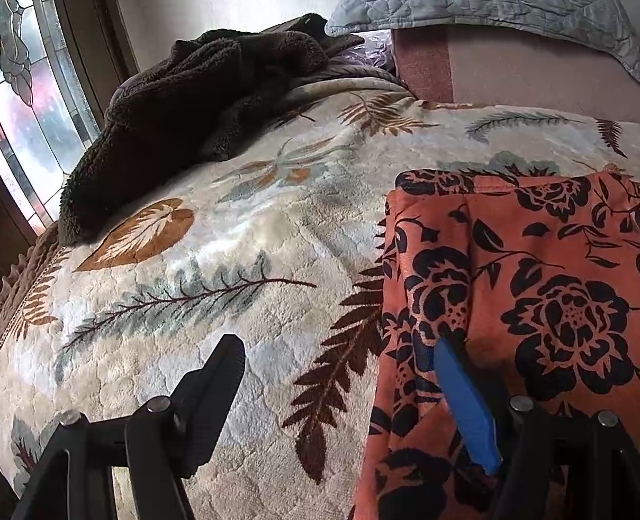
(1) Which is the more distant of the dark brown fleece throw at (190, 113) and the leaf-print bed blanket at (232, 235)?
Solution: dark brown fleece throw
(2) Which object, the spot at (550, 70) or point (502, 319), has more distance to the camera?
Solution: spot at (550, 70)
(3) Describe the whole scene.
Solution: A cream cover printed with brown, orange and green leaves is spread out, with a dark fuzzy fabric bunched up at the upper left. An orange-red cloth with black flowers lies folded on the right, and a grey quilted item rests at the top right. Two black gripper parts reach in from the bottom, and patterned glass lets in light at the upper left.
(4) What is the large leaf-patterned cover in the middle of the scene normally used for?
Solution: It is normally used to cover a bed and keep a person warm.
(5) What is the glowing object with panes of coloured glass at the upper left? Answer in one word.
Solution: Window
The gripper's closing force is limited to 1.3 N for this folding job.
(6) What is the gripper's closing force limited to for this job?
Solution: The gripper's closing force is limited to 1.3 N.
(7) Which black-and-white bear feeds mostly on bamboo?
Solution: The giant panda
